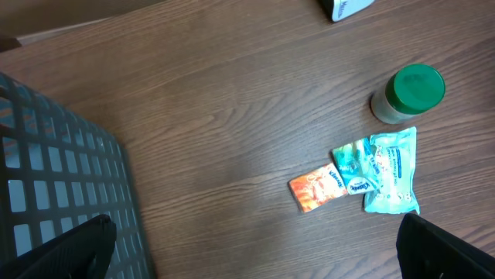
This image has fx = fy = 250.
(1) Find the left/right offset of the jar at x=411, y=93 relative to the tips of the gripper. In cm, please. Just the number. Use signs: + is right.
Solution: +21.8
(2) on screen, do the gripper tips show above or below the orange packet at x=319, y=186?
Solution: below
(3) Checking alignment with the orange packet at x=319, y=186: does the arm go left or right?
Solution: right
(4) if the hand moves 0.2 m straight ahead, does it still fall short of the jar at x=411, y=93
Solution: yep
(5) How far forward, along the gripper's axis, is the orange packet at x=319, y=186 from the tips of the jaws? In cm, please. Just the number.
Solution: 23.5
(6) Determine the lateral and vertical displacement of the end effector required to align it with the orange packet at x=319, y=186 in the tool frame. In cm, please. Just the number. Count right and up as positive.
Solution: +10.5, -15.4
